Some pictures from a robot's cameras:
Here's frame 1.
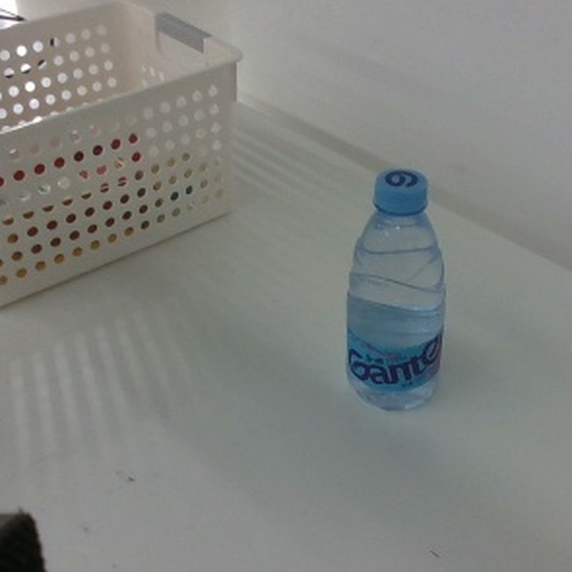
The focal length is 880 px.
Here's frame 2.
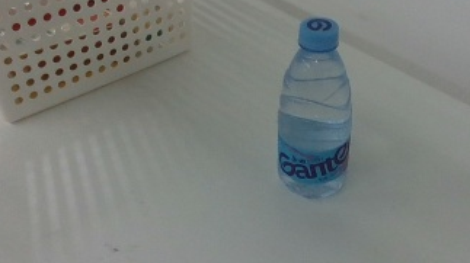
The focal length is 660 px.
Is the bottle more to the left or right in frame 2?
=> Right
